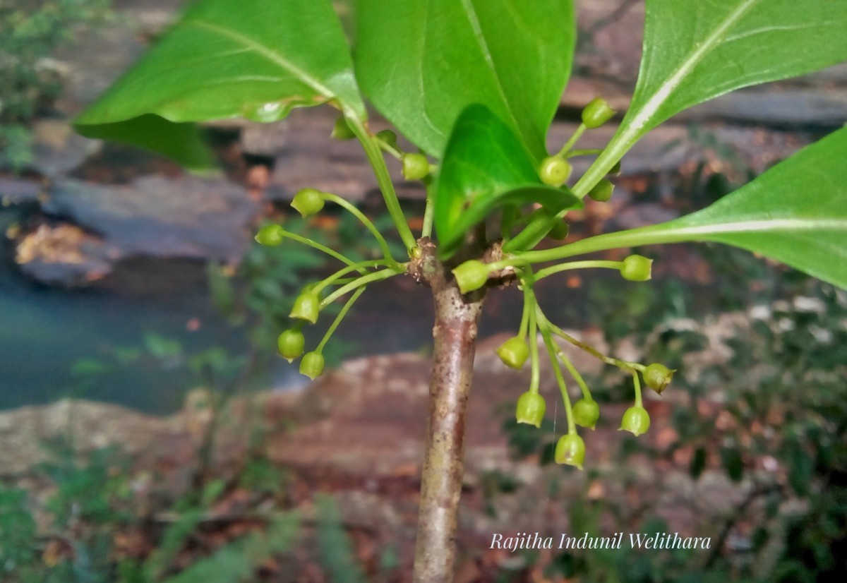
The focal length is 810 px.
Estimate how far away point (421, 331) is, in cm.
234.0
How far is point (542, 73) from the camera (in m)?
0.60
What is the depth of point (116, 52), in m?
2.23
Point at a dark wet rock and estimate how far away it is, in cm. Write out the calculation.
Position in the image: (134, 226)
Edges: (17, 243), (257, 209)
Apparent size = √((257 - 17)² + (243 - 209)²) = 242 px
Physical size ≈ 70.0 cm
Distance from the camera = focal length × physical size / apparent size = 810 × 70.0 / 242 = 234.3 cm
